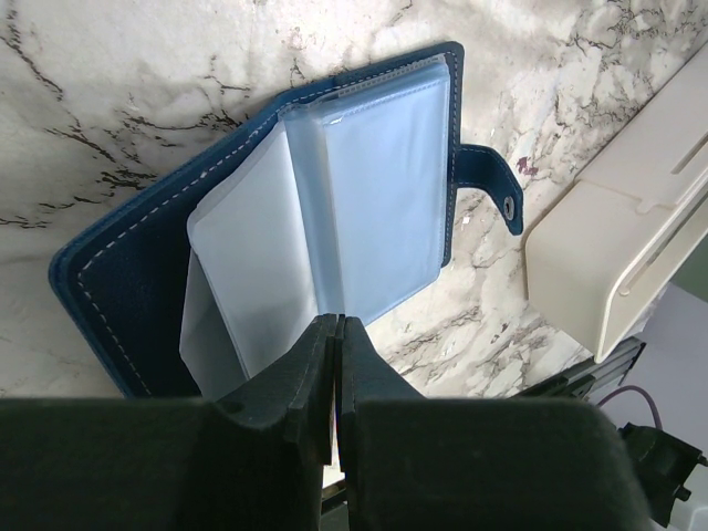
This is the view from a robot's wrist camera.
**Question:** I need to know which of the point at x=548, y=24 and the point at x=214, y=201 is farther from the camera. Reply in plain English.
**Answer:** The point at x=548, y=24 is the farther one.

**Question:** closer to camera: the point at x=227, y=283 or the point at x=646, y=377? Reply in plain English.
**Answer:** The nearer one is the point at x=227, y=283.

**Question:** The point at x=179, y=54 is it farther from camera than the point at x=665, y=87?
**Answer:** No.

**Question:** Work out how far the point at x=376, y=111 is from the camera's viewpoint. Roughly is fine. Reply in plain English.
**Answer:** Estimated at 137 millimeters.

